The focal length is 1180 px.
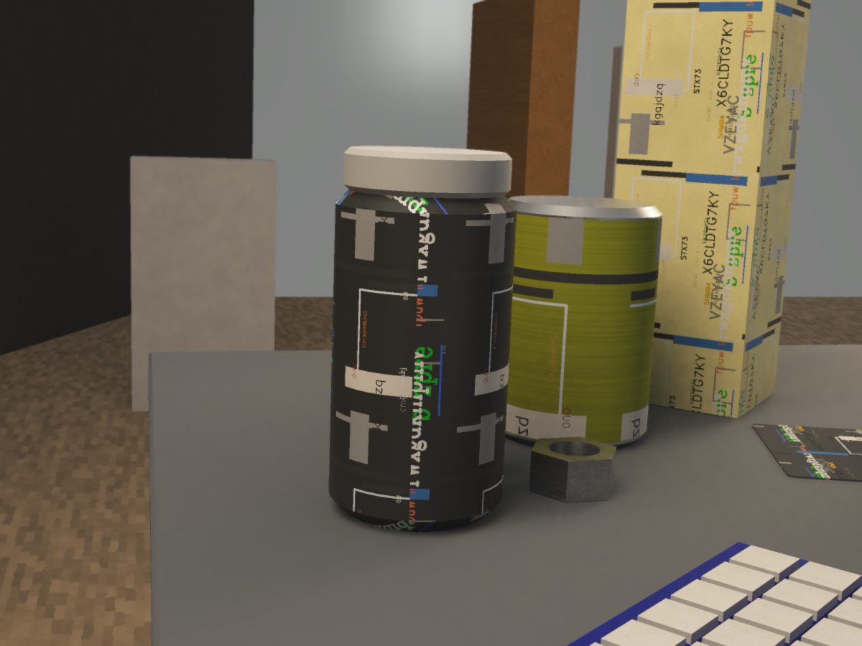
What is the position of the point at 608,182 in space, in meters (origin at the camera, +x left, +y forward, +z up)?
(-0.536, 3.545, 0.424)

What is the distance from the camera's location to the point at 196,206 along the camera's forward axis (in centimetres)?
294.6

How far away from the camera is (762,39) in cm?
56.4

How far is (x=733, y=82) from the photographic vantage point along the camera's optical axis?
1.882ft

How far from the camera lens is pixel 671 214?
599mm

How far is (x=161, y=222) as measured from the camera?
2.934 m

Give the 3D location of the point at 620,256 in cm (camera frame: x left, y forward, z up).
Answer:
(-8.3, 51.0, 2.9)

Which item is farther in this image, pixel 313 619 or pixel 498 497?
pixel 498 497

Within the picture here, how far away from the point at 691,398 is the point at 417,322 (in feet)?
0.823

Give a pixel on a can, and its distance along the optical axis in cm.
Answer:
(582, 319), 51.3 cm

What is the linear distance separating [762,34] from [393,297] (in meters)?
0.270

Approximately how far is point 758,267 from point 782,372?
14.2 cm

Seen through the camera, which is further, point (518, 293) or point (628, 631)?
point (518, 293)

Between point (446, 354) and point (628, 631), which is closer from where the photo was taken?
point (628, 631)

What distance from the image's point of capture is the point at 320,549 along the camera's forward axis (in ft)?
1.316

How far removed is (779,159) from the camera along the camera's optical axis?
60.1 cm

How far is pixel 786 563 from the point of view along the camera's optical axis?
1.177 feet

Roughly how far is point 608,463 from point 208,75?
4.581 m
